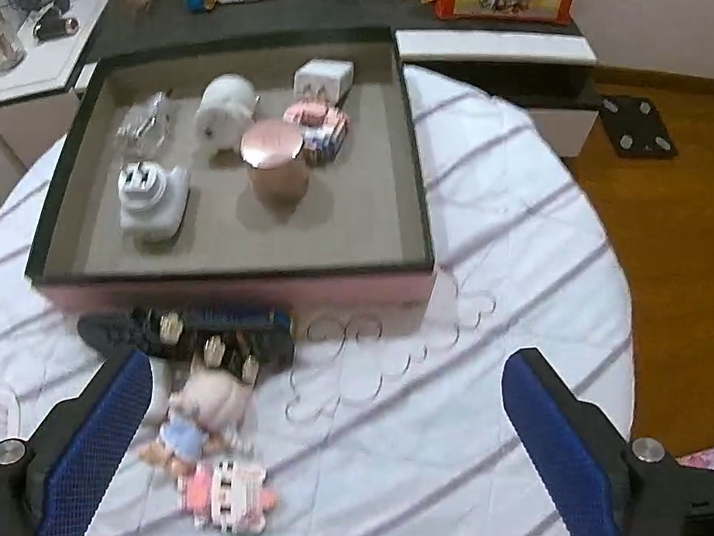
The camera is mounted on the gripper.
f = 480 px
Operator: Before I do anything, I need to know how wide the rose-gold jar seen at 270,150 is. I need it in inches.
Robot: About 1.5 in
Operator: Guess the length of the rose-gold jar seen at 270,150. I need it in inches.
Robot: About 2.4 in
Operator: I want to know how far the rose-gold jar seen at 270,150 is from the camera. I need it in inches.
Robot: About 12.9 in
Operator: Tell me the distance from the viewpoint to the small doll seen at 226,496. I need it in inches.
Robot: About 9.5 in
